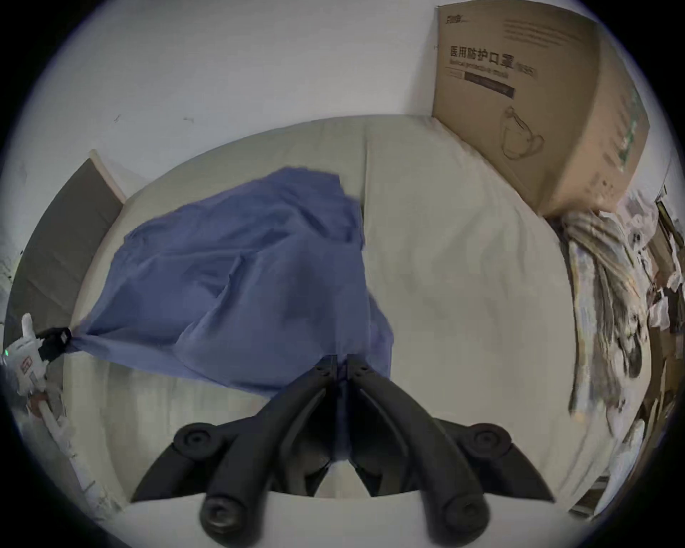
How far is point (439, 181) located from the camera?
0.323 metres

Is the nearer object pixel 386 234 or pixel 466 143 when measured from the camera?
pixel 386 234

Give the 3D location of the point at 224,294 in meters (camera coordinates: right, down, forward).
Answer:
(-0.143, 0.025, 0.218)

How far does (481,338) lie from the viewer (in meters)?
0.179

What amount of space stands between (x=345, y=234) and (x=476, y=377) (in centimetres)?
22.4

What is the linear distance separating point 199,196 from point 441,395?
574 mm

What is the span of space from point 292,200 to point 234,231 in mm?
99

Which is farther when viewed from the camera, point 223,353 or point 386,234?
point 386,234

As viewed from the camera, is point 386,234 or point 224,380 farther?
point 386,234

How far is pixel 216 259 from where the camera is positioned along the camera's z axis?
0.821ft

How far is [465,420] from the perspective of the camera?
139mm

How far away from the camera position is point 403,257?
0.240 m

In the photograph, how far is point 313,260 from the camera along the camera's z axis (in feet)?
0.758

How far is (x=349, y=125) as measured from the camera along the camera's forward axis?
510 millimetres

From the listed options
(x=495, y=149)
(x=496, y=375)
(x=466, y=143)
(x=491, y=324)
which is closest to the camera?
(x=496, y=375)

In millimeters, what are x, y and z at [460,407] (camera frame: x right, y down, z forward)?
(113, 128, 147)

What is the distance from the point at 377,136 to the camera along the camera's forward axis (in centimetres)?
44.8

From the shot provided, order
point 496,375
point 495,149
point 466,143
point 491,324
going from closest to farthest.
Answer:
point 496,375
point 491,324
point 495,149
point 466,143

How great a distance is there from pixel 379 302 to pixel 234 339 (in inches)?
6.36

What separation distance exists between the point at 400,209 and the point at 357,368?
25.3cm

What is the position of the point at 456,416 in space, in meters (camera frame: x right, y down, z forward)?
(0.109, 0.136, 0.143)

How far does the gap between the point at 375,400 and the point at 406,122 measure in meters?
0.735

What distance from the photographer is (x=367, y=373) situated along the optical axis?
8.5cm
